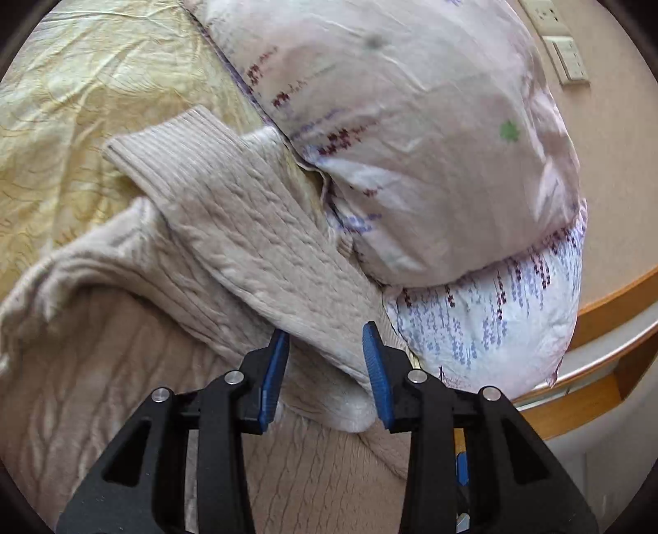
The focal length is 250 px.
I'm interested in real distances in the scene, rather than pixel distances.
- How far is the point at (501, 131) away from the point at (119, 205)?
- 11 inches
- How far into the scene is the point at (302, 443), counting from the camera?
- 5 inches
- I'd like the distance from the camera to the point at (501, 131).
- 6 inches
